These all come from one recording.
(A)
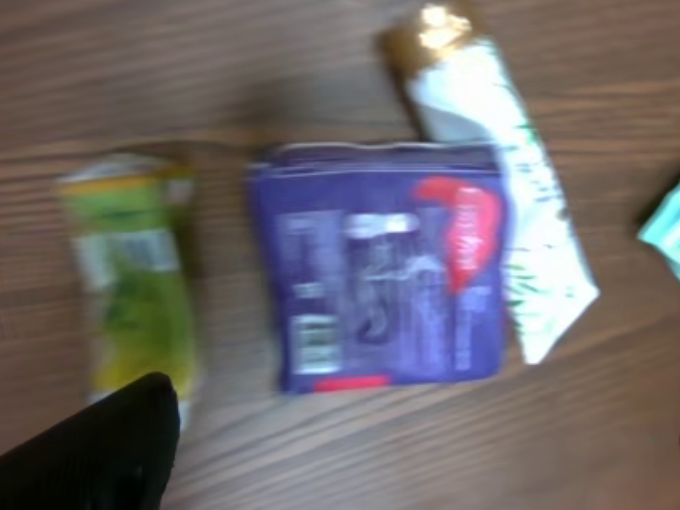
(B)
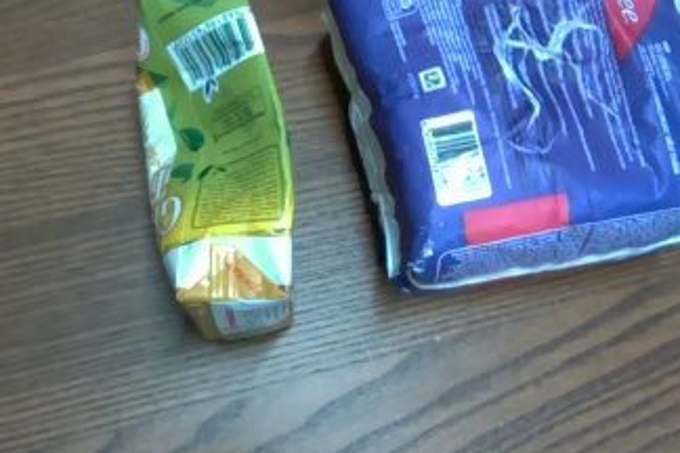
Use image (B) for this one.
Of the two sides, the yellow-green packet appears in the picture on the left.
